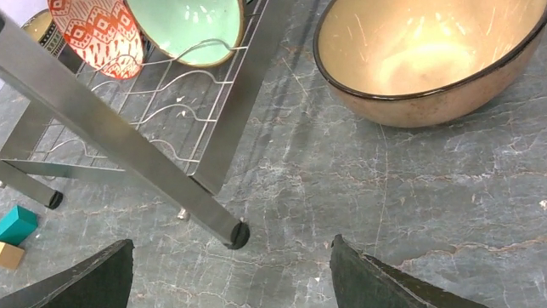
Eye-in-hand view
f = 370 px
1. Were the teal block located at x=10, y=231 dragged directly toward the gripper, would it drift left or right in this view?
right
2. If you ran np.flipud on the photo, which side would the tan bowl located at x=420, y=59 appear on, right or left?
right
